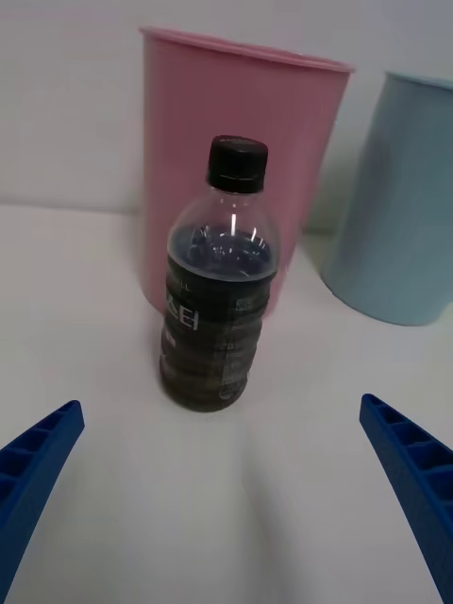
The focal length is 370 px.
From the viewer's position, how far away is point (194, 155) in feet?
0.853

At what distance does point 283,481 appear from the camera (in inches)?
9.17

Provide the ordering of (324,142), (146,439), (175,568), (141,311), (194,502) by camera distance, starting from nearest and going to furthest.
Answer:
(175,568), (194,502), (146,439), (324,142), (141,311)

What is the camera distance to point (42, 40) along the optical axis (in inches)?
15.77

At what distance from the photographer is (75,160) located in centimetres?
47.7

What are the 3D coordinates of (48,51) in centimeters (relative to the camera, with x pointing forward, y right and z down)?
(40.6, -19.5, -28.0)

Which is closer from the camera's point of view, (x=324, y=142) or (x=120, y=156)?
(x=324, y=142)

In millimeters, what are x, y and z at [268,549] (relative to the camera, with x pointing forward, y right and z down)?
(199, 23, 133)

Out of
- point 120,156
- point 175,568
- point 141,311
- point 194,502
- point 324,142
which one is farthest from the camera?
point 120,156

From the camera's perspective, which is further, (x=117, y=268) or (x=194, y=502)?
(x=117, y=268)

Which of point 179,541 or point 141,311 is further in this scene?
point 141,311

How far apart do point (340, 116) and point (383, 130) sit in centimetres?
15.6

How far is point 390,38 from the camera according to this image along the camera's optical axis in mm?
427

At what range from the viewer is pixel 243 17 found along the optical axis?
406 mm

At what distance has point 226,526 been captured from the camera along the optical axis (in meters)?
0.206

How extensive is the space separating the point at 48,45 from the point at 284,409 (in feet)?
1.484

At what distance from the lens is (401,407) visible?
0.304 m

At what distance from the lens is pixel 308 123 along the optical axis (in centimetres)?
25.3

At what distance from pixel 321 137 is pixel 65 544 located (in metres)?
0.300

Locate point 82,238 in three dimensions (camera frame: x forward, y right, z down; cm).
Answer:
(45.2, -17.4, -8.0)

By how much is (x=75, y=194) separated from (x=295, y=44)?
332 millimetres

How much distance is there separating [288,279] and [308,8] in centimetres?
30.1

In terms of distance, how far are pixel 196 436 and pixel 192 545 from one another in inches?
2.70
